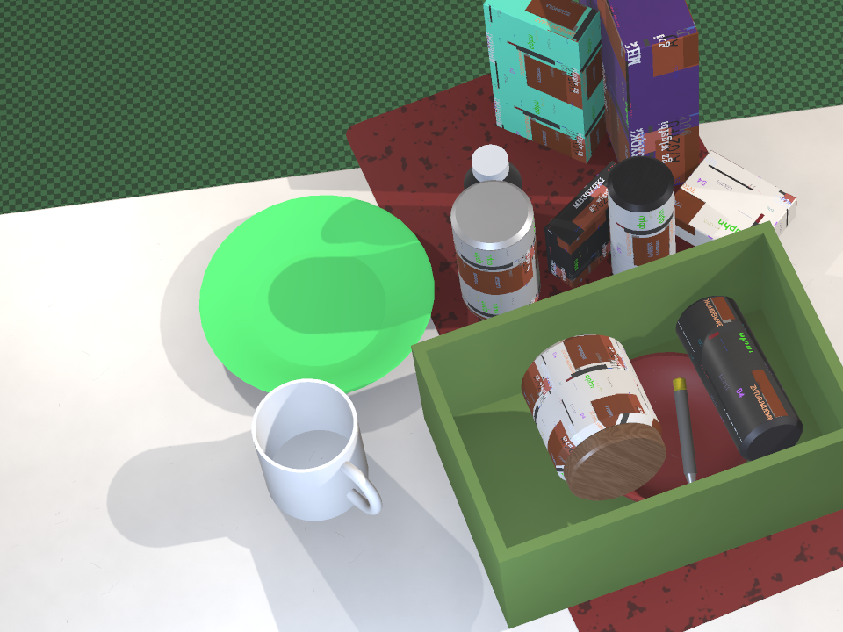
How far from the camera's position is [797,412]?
226.8 cm

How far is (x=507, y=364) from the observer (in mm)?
2253

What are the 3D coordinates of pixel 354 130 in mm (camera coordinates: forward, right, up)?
(2447, -58, 161)

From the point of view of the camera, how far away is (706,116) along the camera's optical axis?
3.547 metres

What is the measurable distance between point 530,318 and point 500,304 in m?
0.105

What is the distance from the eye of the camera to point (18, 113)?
11.946 ft

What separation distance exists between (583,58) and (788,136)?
0.225 metres

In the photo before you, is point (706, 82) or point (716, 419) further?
point (706, 82)

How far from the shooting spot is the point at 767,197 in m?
2.343

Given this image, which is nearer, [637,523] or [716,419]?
[637,523]

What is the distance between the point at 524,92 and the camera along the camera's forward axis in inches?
93.12

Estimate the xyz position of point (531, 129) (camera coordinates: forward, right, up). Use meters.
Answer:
(2.410, 0.094, 0.159)

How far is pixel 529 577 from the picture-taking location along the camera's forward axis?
2133 mm

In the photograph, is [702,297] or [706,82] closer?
[702,297]

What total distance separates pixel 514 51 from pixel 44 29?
1.507 metres

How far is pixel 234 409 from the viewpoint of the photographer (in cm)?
231.9

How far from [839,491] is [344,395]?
1.286 feet
